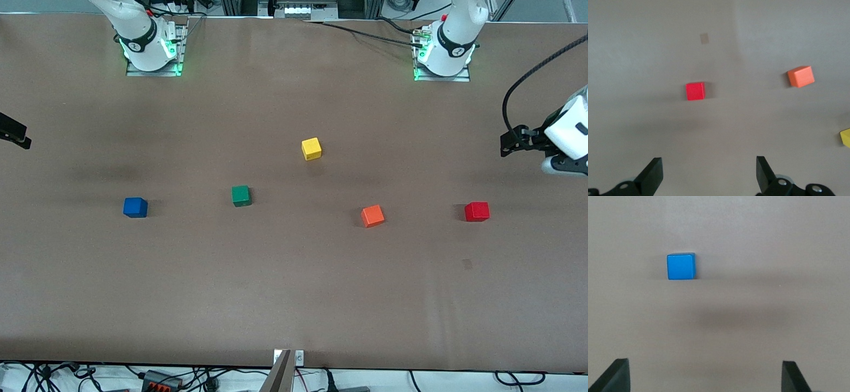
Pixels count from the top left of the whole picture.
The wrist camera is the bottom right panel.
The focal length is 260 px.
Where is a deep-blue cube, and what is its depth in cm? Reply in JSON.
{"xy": [681, 266], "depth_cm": 50.9}
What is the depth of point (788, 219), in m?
0.539
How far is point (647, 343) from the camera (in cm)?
58.5
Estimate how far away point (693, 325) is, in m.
0.577
